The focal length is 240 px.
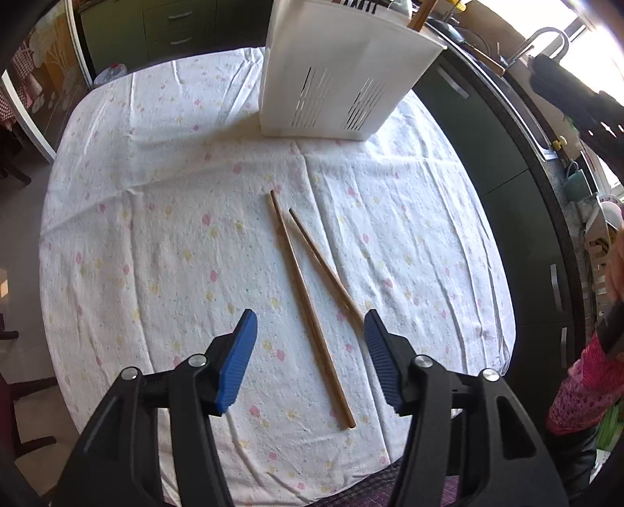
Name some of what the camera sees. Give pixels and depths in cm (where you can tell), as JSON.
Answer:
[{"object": "pink sleeve", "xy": [585, 386]}, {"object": "flowered tablecloth", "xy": [156, 234], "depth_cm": 17.9}, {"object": "white slotted utensil holder", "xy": [339, 78], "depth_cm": 16.3}]

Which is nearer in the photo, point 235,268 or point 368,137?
point 235,268

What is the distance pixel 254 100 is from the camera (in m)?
0.24

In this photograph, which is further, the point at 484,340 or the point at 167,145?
the point at 484,340

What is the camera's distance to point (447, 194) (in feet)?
0.93

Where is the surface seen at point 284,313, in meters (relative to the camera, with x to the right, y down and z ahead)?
(-0.021, 0.047, 0.193)

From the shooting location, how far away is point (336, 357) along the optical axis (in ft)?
0.64

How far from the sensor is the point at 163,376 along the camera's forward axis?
6.6 cm

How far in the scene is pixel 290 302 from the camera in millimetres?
196

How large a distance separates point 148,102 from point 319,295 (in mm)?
316

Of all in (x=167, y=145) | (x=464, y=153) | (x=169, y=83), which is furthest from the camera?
(x=464, y=153)

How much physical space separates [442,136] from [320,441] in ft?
1.49

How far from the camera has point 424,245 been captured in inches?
9.78

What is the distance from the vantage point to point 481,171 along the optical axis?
1.609 ft

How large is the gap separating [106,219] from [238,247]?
14.2cm

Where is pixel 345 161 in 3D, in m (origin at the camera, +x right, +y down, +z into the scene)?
(0.038, -0.101, 0.240)

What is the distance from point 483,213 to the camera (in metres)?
0.30

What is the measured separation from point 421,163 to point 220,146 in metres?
0.25
